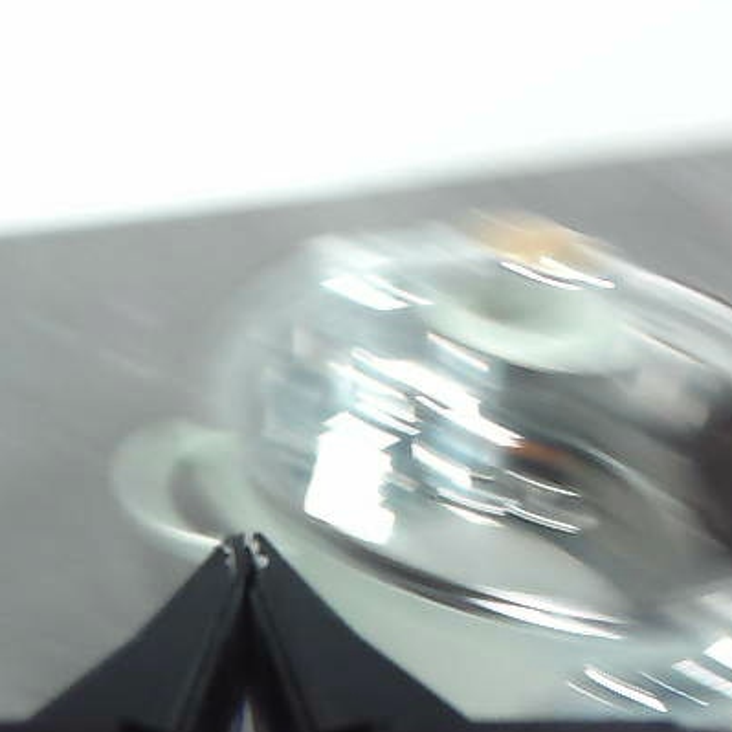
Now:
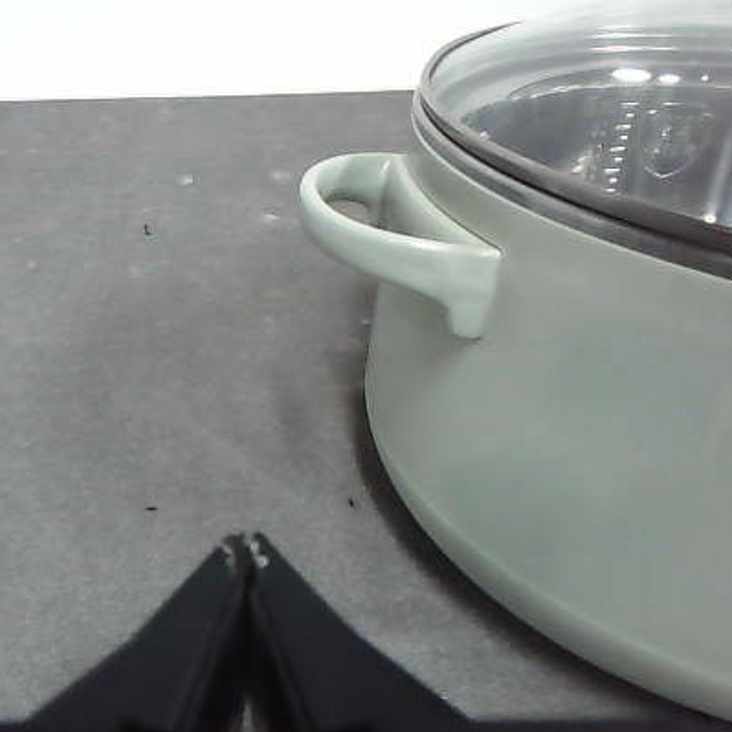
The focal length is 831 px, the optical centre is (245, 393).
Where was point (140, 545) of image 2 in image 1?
out of view
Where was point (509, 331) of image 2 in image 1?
hidden
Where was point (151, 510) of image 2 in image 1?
hidden
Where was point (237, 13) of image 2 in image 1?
[95, 154]
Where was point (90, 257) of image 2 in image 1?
out of view
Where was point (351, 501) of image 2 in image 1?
hidden
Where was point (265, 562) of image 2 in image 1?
on the gripper
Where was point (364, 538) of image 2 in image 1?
hidden
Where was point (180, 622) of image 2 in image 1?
on the gripper
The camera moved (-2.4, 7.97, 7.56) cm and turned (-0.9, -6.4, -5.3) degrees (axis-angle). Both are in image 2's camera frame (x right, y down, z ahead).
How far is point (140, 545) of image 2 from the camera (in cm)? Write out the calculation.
Match in image 1: out of view, so can't triangulate
Depth ≈ 28.8 cm
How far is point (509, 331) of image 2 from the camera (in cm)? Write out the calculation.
Match in image 1: hidden, so can't triangulate
Depth ≈ 20.5 cm
